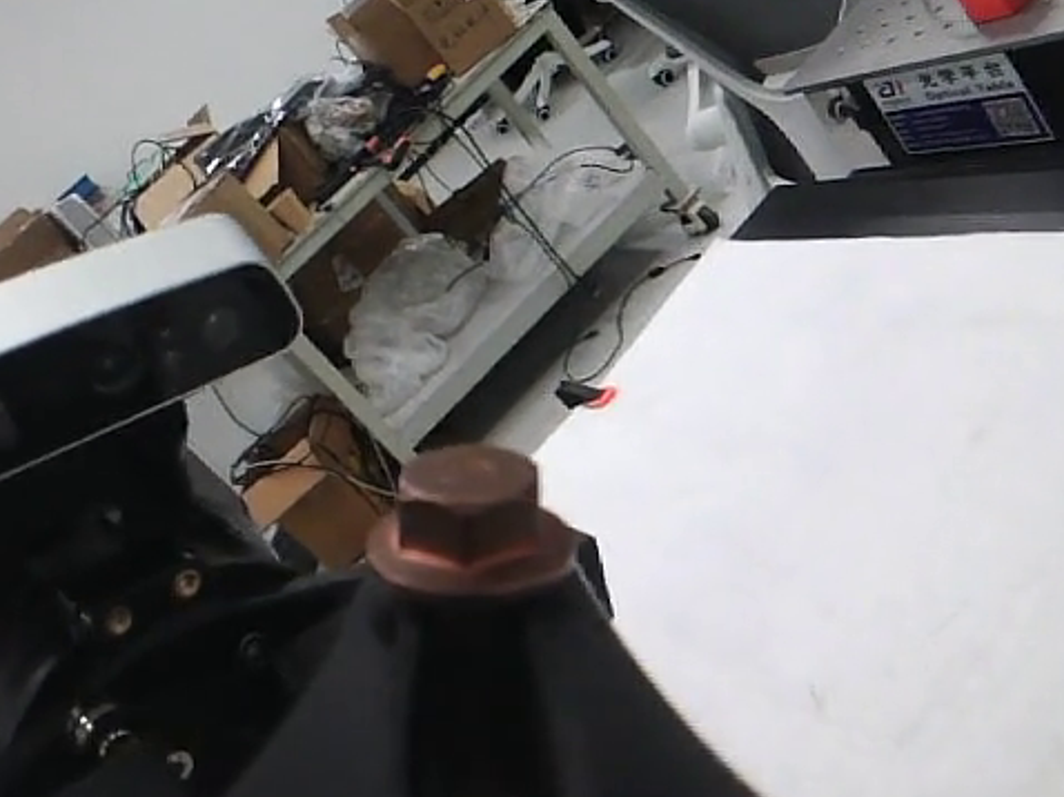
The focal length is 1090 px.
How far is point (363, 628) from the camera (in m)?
0.10
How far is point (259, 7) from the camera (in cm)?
351.6
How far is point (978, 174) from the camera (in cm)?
65.7
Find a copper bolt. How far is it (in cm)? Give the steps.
Location: (466, 533)
Endpoints: (471, 446), (471, 595)
Apparent size = 595 - 446 = 149 px
Physical size ≈ 1.4 cm
Distance = focal length * physical size / apparent size = 1090 * 1.4 / 149 = 10.2 cm
